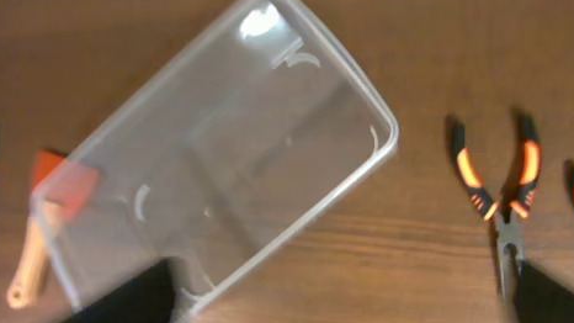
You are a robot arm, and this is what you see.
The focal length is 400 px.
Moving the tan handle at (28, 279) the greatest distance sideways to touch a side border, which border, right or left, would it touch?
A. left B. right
B.
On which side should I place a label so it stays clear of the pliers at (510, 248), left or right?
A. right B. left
B.
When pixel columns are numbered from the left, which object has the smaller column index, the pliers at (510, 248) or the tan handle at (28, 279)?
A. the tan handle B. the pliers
A.
